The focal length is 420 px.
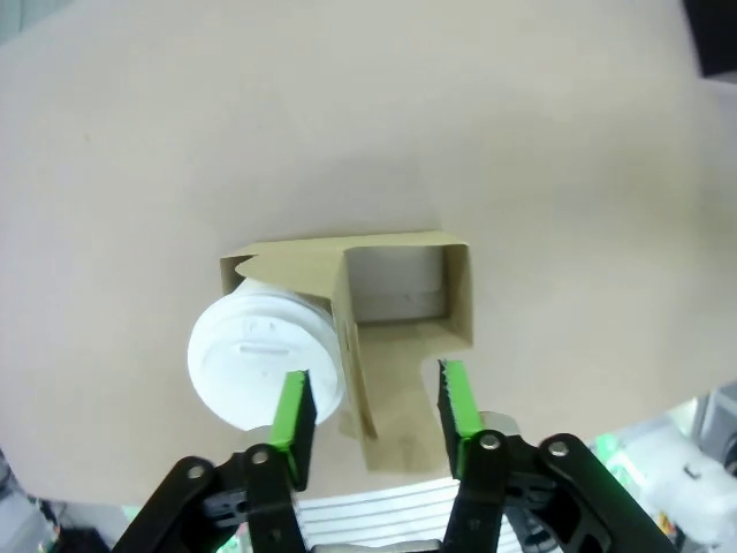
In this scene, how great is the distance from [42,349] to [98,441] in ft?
0.424

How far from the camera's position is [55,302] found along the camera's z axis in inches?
14.53

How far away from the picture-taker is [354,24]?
33.4 cm

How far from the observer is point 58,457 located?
40.7cm

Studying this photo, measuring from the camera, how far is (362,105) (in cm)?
35.1

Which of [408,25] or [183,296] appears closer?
[408,25]

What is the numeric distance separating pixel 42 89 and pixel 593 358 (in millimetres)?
687

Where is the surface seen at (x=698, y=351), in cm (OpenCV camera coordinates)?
(43.9, 9.2, 42.6)

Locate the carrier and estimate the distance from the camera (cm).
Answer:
[404, 266], 38.2 cm

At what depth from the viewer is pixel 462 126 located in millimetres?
358

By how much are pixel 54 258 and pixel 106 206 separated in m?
0.092

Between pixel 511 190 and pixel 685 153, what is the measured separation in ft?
0.800

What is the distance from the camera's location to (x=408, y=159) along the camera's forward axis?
362 millimetres

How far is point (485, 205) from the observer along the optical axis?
37.5cm

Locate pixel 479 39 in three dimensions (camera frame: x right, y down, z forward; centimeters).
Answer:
(10.6, -23.1, 34.1)

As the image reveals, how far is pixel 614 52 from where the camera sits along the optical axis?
0.345 m

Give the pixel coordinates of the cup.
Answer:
(259,351)
